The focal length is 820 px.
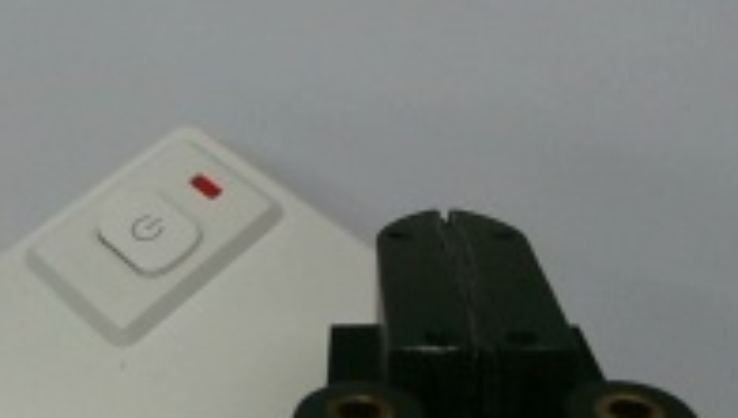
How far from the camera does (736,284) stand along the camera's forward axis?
0.168 m

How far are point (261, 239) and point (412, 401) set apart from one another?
7.5cm

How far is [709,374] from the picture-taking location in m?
0.155

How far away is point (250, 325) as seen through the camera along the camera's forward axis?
0.440ft

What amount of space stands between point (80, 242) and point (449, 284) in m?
0.078

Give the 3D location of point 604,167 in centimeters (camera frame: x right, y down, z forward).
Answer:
(5.4, -0.9, 18.8)

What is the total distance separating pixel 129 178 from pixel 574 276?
0.091 m

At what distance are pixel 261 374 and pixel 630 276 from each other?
0.083 m

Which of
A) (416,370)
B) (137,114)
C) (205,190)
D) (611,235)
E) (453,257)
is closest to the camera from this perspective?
(416,370)

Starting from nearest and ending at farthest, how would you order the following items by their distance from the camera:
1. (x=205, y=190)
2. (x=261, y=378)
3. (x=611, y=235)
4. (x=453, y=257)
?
(x=453, y=257), (x=261, y=378), (x=205, y=190), (x=611, y=235)

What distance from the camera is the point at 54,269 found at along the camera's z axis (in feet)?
0.462

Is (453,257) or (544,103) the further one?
(544,103)

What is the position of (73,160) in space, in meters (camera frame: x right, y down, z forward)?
(-0.069, -0.011, 0.190)

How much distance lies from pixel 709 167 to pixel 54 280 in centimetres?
14.2

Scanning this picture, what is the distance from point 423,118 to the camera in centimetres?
19.8

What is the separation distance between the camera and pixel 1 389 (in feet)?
0.419

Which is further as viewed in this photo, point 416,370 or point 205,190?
point 205,190

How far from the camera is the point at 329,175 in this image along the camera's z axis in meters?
0.187

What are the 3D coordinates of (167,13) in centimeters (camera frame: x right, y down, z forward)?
(-5.5, -5.3, 22.4)

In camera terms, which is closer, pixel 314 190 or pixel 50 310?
pixel 50 310

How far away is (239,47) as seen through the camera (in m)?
0.215

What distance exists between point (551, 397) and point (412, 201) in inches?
4.11

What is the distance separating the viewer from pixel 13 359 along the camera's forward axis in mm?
131
